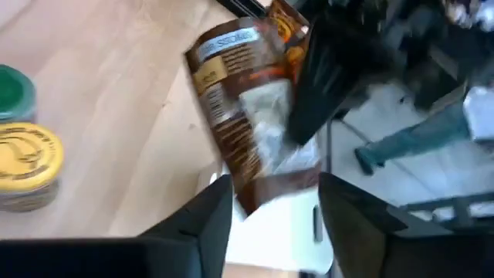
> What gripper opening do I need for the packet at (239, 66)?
Close to 0.055 metres.
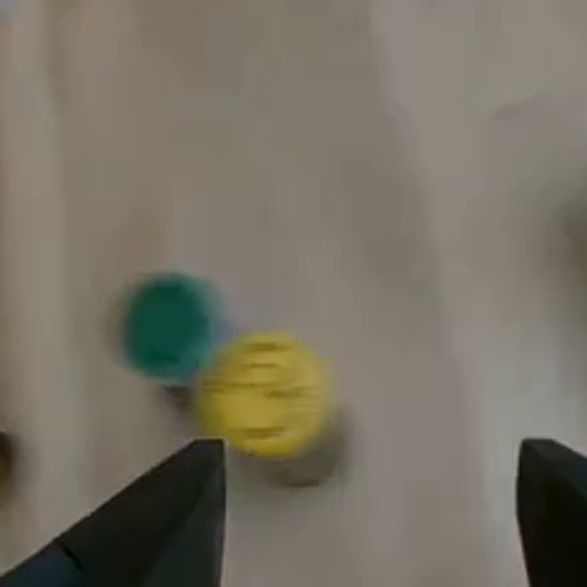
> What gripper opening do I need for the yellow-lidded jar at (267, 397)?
Close to 0.052 metres.
